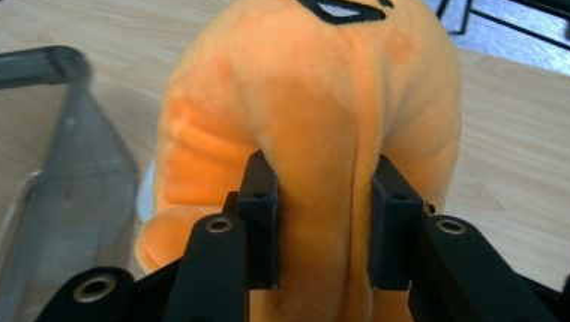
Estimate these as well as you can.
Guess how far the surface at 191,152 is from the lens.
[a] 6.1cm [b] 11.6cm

b

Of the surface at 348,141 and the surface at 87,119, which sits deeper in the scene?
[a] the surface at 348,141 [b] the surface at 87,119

b

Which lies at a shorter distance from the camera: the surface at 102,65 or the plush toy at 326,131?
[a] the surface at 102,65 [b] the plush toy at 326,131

b

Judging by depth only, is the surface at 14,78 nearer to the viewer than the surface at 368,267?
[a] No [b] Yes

a

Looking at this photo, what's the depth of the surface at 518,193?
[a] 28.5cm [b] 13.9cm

a

